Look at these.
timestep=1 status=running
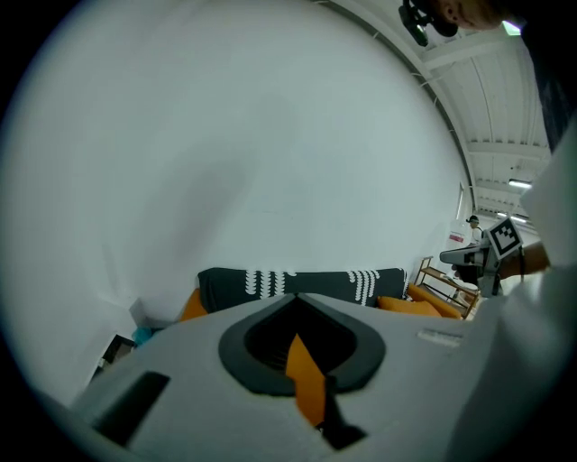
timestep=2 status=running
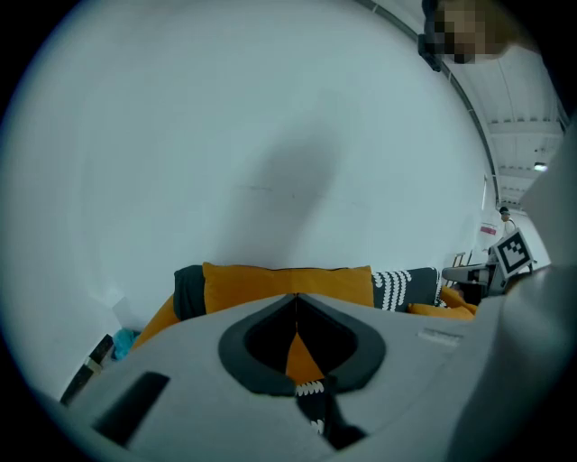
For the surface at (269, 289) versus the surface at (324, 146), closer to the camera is the surface at (269, 289).
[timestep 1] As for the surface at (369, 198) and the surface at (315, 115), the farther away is the surface at (369, 198).
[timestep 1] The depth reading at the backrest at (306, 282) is 65.0cm.
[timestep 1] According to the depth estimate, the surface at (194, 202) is 46.6cm from the camera.
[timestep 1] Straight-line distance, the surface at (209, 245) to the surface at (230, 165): 34.2cm.
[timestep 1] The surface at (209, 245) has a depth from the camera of 52.2cm.
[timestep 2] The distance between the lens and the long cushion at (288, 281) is 35.1cm.
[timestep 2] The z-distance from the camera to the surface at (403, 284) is 55.7cm.
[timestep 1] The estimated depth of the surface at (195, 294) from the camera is 49.7cm.
